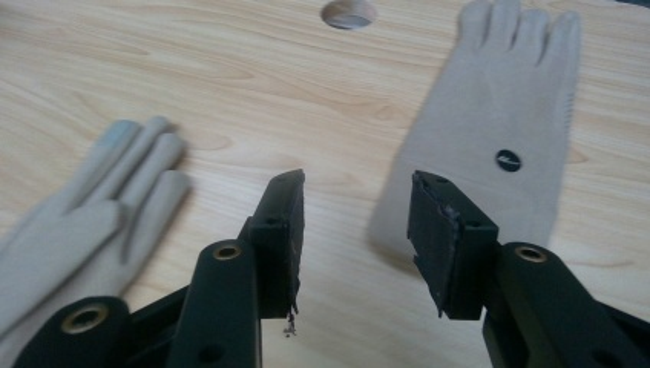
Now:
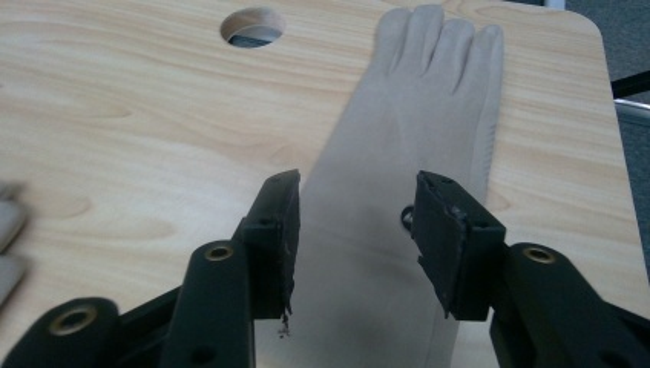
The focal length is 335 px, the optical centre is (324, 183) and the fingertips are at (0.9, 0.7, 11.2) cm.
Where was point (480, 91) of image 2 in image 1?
[561, 64]
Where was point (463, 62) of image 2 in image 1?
[544, 41]
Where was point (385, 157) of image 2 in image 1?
[478, 114]
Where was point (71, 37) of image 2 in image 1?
[197, 17]
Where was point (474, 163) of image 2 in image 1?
[555, 122]
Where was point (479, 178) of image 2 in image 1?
[560, 134]
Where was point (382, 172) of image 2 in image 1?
[477, 124]
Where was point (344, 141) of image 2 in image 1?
[441, 101]
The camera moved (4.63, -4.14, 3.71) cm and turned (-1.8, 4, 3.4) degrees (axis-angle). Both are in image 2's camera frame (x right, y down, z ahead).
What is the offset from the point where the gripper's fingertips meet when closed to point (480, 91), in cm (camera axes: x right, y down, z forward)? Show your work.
Match in image 1: (561, 64)
Lens distortion: small
Corrected for the turn = (561, 64) rotated by (1.8, -4, -3.4) degrees = (523, 45)
Disparity in y = 45 − 91 = -46 px
Pixels from centre = 45 − 183 = -138 px
Depth = (focal length × move down − pixels from centre × move ahead) ÷ disparity = (335 × (-4.14) − (-138) × 3.71) ÷ (-46) = (-1386.9 − (-511.98)) ÷ (-46) = -874.92 ÷ (-46) = 19.0 cm
Right of the camera = (x − centre x) × depth ÷ focal length = (480 − 324) × 19.0 ÷ 335 = 8.8 cm
Down from the camera = (y − centre y) × depth ÷ focal length = (91 − 183) × 19.0 ÷ 335 = -5.2 cm
Offset = (right, down, depth) − fingertips = (8.8, -5.2, 19.0) − (0.9, 0.7, 11.2) = (7.9, -5.9, 7.8) cm
Between the fingers? no
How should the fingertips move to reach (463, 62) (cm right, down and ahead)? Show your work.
Match in image 1: (544, 41)
Lens distortion: small
Corrected for the turn = (544, 41) rotated by (1.8, -4, -3.4) degrees = (506, 23)
Disparity in x = 506 − 463 = 43 px
Pixels from centre = 506 − 324 = 182 px
Depth = (focal length × move right − pixels from centre × move ahead) ÷ disparity = (335 × 4.63 − 182 × 3.71) ÷ 43 = (1551.05 − 675.22) ÷ 43 = 875.83 ÷ 43 = 20.4 cm
Right of the camera = (x − centre x) × depth ÷ focal length = (463 − 324) × 20.4 ÷ 335 = 8.5 cm
Down from the camera = (y − centre y) × depth ÷ focal length = (62 − 183) × 20.4 ÷ 335 = -7.4 cm
Offset = (right, down, depth) − fingertips = (8.5, -7.4, 20.4) − (0.9, 0.7, 11.2) = (7.6, -8.1, 9.2) cm
Between the fingers? no
